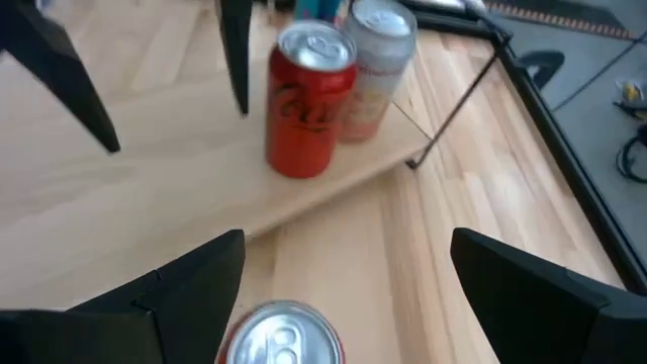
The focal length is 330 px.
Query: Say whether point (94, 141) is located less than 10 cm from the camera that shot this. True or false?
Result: false
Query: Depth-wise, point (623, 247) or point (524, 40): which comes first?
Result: point (623, 247)
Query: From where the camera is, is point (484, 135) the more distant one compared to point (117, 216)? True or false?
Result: true
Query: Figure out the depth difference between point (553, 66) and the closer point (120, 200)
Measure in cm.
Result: about 29.8 cm
